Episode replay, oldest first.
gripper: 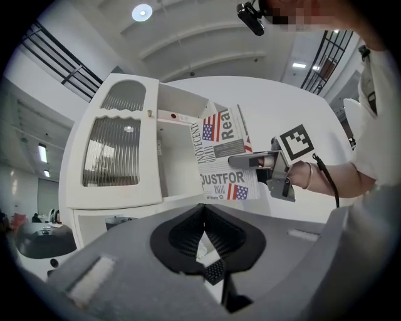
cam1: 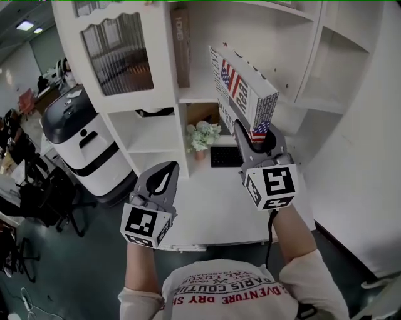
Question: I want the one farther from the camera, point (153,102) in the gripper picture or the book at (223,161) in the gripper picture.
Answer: point (153,102) in the gripper picture

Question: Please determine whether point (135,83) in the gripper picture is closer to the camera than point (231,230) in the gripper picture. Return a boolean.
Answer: false

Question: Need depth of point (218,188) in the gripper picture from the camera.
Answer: 294 millimetres

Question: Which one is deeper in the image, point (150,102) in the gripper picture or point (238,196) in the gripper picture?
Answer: point (150,102) in the gripper picture

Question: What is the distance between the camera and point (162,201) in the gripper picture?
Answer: 259 millimetres

